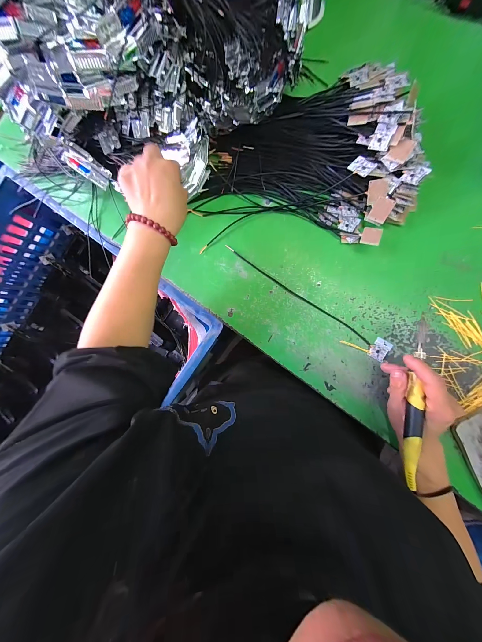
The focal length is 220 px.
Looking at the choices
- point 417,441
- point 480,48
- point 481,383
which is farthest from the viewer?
point 480,48

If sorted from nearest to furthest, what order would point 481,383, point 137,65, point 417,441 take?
point 417,441 → point 137,65 → point 481,383

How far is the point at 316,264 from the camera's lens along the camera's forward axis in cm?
35.4

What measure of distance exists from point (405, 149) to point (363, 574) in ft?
1.507

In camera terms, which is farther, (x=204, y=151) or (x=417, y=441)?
(x=204, y=151)

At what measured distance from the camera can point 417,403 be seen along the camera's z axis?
259mm

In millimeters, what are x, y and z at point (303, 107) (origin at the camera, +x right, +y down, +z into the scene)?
(100, -339, 344)

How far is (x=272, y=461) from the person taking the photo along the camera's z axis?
0.623 ft

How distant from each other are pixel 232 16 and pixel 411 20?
1.126 ft

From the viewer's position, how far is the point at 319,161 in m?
0.344

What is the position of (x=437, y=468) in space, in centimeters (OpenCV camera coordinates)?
(25.3, 18.9, 27.8)

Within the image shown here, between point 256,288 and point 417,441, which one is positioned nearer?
point 417,441

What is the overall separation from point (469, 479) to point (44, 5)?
0.798 meters

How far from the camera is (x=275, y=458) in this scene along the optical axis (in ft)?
0.629

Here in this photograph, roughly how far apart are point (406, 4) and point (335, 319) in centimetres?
55.0

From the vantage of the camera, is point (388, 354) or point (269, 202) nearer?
point (388, 354)

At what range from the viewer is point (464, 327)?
319 mm

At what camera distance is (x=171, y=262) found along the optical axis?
0.386 meters

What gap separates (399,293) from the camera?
1.092 feet

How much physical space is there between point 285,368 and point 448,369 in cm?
23.4

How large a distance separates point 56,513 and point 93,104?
16.99 inches

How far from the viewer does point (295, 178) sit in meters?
0.353

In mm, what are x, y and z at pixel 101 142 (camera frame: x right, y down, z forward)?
(-221, -284, 345)
